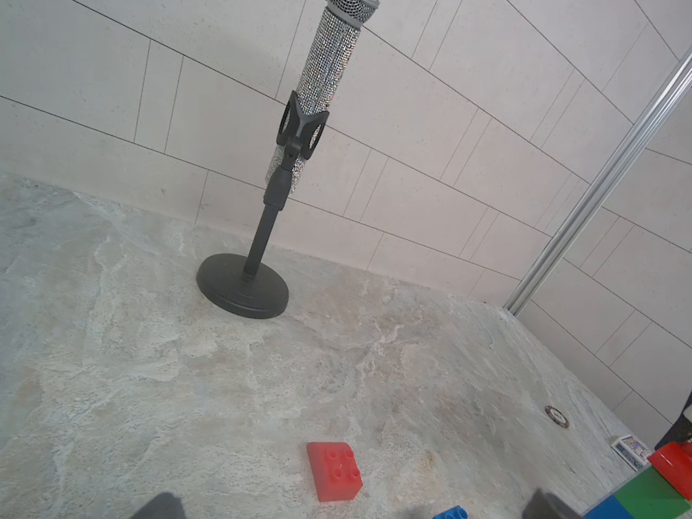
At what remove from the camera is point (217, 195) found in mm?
554

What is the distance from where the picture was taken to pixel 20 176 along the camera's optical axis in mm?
439

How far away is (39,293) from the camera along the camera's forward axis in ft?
1.019

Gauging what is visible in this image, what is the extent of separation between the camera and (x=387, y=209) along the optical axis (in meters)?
0.657

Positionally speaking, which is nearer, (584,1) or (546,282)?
(584,1)

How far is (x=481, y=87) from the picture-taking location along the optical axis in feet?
1.991

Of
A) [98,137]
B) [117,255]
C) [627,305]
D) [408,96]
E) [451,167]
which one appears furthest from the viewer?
[627,305]

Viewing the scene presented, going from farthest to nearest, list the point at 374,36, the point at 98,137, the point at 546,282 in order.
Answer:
the point at 546,282 → the point at 374,36 → the point at 98,137

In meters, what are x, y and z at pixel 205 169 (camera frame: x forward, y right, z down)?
(0.534, -0.197, -0.114)

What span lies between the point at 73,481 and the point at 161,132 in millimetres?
406

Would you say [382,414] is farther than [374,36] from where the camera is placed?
No

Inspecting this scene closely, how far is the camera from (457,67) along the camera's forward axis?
0.579 m

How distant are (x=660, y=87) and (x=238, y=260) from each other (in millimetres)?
865

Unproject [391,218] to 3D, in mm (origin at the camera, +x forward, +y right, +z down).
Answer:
(671, 83, -65)

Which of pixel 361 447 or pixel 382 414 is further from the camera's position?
pixel 382 414

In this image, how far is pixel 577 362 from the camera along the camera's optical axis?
77.7 cm

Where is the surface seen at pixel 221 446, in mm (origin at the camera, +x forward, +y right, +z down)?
(263, -92, 131)

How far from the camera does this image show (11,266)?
1.055 feet

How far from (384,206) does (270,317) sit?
1.040ft

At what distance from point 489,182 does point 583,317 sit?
372 millimetres

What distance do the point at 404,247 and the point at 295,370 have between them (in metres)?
0.406

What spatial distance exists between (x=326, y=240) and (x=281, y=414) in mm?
366

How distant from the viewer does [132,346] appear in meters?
0.304
